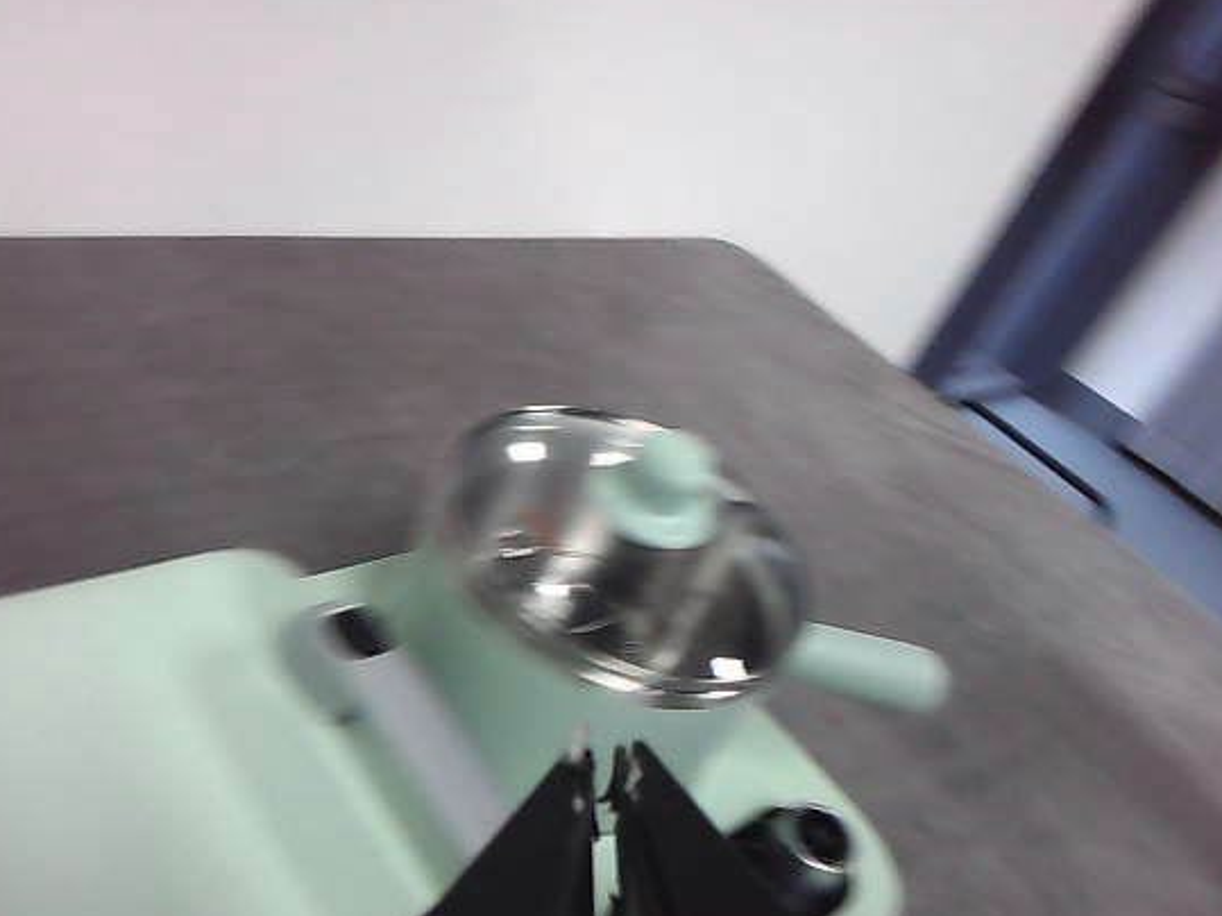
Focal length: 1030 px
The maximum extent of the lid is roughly 6.0 in.
